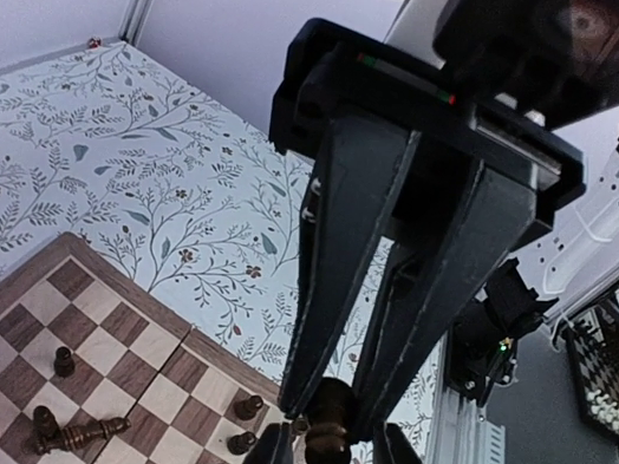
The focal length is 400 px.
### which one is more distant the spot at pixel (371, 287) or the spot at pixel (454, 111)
The spot at pixel (371, 287)

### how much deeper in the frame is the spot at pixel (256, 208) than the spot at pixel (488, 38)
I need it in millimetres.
443 mm

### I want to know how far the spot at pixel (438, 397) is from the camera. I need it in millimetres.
435 mm

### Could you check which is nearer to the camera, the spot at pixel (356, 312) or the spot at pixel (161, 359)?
The spot at pixel (161, 359)

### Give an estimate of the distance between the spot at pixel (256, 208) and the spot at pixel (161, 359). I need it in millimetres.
257 mm

